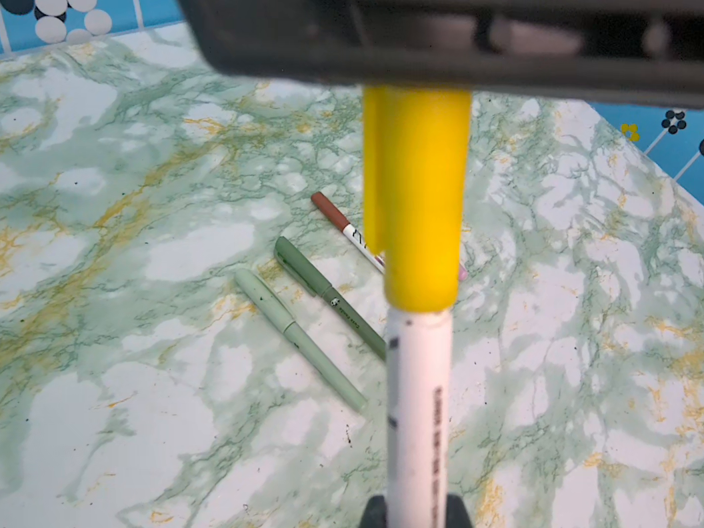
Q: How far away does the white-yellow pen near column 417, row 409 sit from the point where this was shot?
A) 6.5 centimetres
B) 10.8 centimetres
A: A) 6.5 centimetres
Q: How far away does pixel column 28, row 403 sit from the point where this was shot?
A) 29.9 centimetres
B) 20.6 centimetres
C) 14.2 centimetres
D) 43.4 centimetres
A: A) 29.9 centimetres
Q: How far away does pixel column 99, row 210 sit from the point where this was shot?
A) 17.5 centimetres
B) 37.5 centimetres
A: B) 37.5 centimetres
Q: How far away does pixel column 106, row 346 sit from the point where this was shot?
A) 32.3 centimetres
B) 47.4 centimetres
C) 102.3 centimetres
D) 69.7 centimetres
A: A) 32.3 centimetres
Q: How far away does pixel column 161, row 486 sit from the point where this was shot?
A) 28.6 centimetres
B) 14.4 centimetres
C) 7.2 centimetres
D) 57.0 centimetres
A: A) 28.6 centimetres
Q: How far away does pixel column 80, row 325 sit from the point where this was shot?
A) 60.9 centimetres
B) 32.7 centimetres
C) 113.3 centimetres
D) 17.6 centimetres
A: B) 32.7 centimetres
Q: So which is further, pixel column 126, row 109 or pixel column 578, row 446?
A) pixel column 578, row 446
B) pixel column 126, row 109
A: B) pixel column 126, row 109
